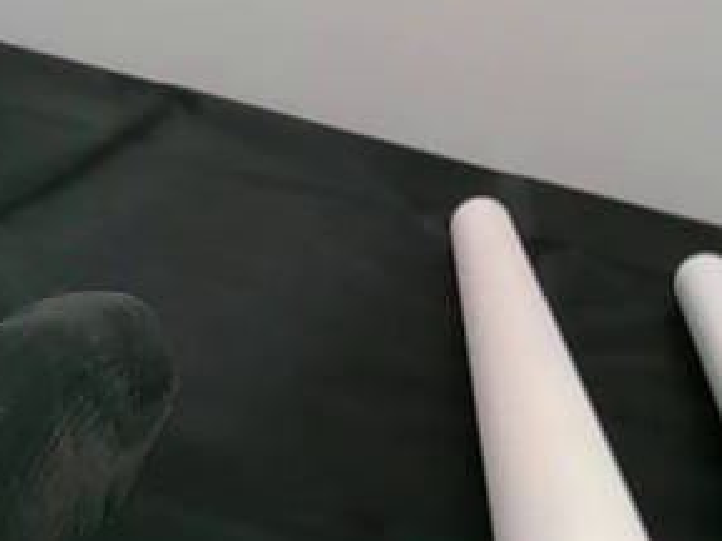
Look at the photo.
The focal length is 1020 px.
> Tell me how far into the scene pixel (382, 174) sits, measured from the camera. Tell me briefly.
Pixel (382, 174) sits about 51.2 cm away.
> Pixel (302, 196) is how far from the camera? Tell me briefly.
The depth is 48.4 cm.
> Is pixel (28, 329) further away from the camera than pixel (121, 81)? Write 1 for yes and 0 for no.
0
> How far is pixel (8, 241) from where the picture was taken? Tell me briefly.
Around 38.2 cm.
